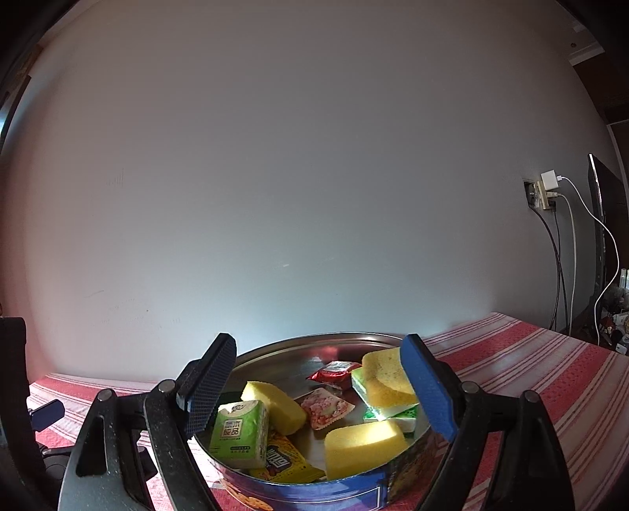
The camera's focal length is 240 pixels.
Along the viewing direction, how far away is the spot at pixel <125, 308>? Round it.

Roughly 33 cm.

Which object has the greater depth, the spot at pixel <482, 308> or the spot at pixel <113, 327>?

The farther one is the spot at pixel <482, 308>.

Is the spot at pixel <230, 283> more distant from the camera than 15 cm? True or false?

True

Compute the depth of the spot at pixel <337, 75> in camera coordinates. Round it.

Roughly 30 cm from the viewpoint.

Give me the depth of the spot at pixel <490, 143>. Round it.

35 cm, roughly.

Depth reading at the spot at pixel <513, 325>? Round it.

Maybe 35 cm.

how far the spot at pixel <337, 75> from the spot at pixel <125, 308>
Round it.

54 cm

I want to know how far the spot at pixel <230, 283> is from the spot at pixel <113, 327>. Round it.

Around 26 cm.

